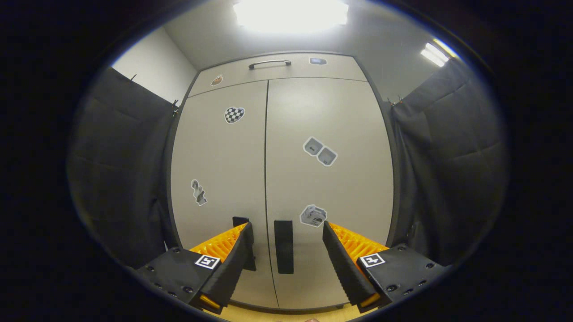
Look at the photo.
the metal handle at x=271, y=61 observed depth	29 cm
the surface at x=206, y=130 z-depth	28 cm
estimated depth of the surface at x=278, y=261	20 cm
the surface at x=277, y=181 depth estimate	25 cm
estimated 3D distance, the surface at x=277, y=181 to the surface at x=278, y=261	17 cm
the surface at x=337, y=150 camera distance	25 cm
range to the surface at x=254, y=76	29 cm
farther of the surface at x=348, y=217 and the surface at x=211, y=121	the surface at x=211, y=121
